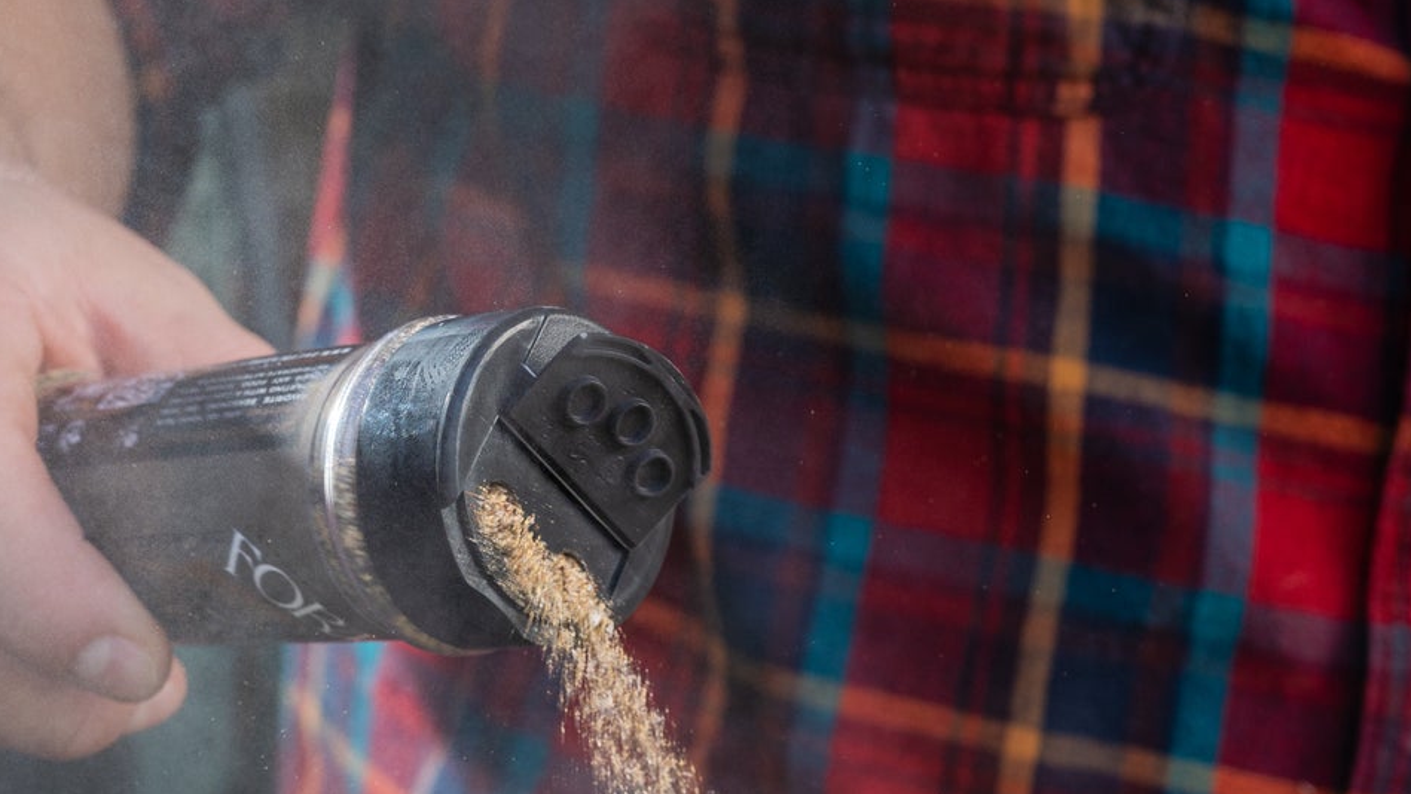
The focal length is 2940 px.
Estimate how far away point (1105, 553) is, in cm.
65.5
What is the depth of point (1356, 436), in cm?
64.4
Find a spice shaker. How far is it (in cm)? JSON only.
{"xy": [381, 478], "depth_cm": 44.6}
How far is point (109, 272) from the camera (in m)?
0.58
